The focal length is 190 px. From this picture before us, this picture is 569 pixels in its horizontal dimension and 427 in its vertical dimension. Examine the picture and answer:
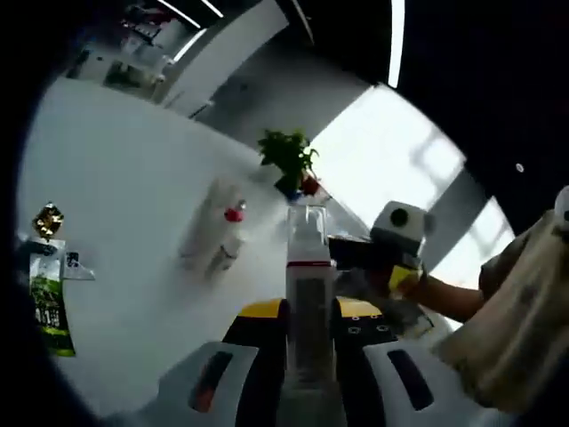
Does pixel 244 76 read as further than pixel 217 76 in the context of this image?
Yes

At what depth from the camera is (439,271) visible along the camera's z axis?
6.221 ft

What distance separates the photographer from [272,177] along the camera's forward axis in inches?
41.42

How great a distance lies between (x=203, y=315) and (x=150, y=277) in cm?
10.5

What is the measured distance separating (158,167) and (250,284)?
413 millimetres

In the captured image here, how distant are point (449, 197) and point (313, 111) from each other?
2.19 meters

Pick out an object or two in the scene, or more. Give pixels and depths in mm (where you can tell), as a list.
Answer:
- frosted bottle [308, 267]: 109 mm
- white table [133, 160]
- potted plant [289, 158]: 1000 mm
- small red-capped bottle [230, 238]: 281 mm

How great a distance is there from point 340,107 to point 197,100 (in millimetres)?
1989

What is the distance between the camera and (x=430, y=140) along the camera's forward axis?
77.39 inches

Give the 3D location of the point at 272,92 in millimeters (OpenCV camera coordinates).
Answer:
(-477, -1966, 2444)

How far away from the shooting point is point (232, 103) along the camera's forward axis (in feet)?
8.42

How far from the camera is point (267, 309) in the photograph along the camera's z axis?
0.09 m

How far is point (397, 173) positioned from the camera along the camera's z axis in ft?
6.99

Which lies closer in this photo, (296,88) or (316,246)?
(316,246)

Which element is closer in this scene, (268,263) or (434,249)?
(268,263)

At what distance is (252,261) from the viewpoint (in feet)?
1.50

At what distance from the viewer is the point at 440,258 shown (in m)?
1.90

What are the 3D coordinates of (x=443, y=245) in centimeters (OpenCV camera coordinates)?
(177.6, 34.2, 189.1)
